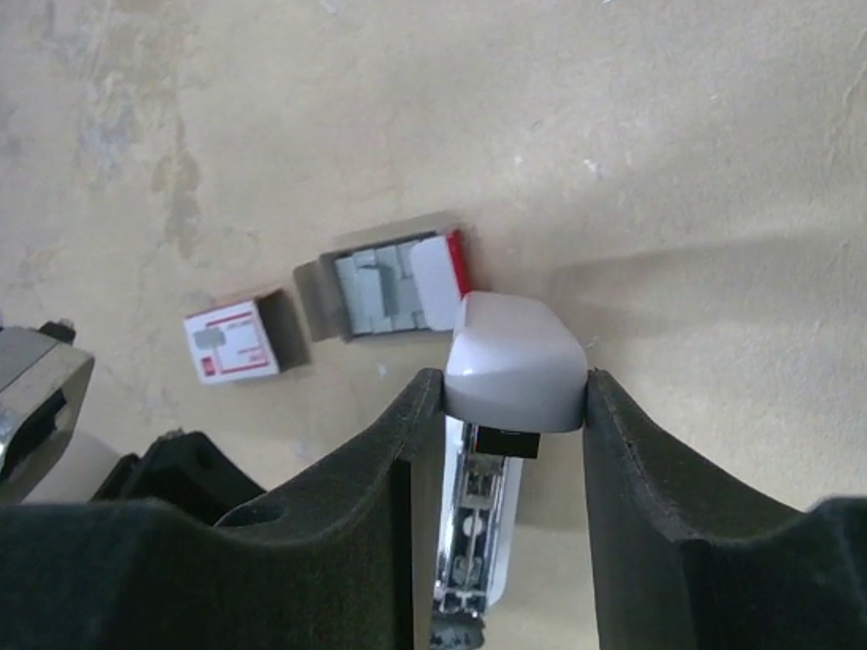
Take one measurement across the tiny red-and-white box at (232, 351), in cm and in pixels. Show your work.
Physical size ≈ 3.6 cm
Edges: (220, 308), (240, 379)
Size in the image = √((240 − 220)² + (379 − 308)²) = 74 px
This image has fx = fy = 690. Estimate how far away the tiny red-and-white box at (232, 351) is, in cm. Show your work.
Depth = focal length × physical size ÷ size in the image = 690 × 3.6 ÷ 74 = 33.6 cm
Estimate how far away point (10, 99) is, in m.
0.431
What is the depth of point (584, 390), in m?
0.133
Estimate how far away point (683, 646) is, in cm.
5.9
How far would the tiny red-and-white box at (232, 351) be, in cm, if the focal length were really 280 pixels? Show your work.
Depth = focal length × physical size ÷ size in the image = 280 × 3.6 ÷ 74 = 13.6 cm
